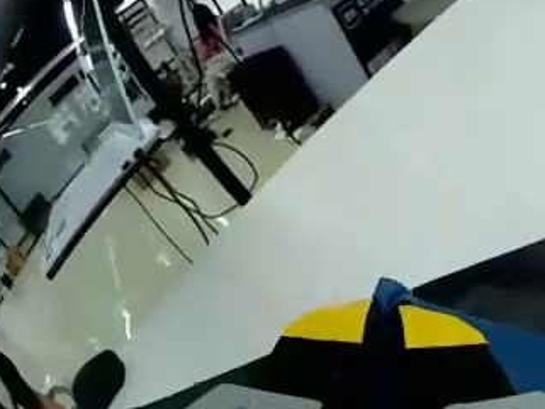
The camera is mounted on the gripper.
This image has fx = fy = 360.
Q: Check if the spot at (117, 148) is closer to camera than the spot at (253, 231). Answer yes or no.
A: No
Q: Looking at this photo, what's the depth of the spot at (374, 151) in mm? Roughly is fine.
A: Roughly 369 mm
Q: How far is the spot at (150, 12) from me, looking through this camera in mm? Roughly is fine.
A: Roughly 4879 mm
